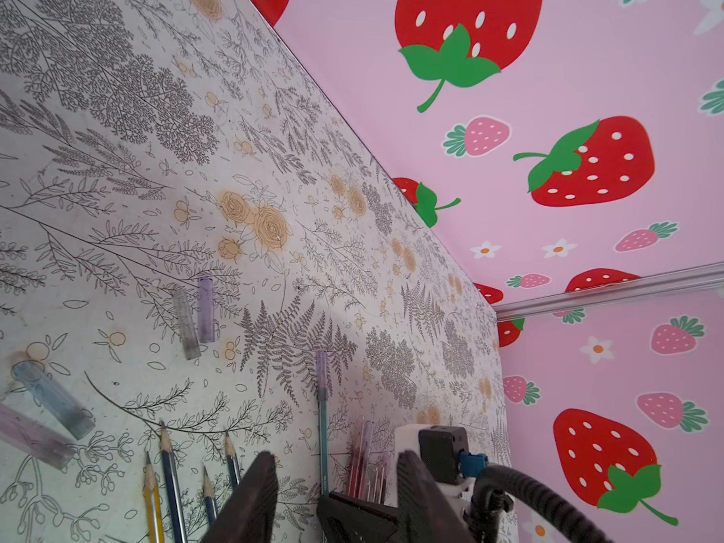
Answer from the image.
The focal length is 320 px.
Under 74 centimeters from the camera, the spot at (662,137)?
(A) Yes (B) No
(A)
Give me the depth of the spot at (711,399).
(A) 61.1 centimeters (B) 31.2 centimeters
(A)
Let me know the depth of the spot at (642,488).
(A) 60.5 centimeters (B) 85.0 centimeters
(A)
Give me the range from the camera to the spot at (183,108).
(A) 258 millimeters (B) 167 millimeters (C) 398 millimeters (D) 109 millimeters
(A)
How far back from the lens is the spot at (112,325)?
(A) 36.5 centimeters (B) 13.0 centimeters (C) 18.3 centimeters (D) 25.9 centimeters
(C)
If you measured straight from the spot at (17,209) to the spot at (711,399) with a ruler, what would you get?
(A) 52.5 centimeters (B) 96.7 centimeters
(B)
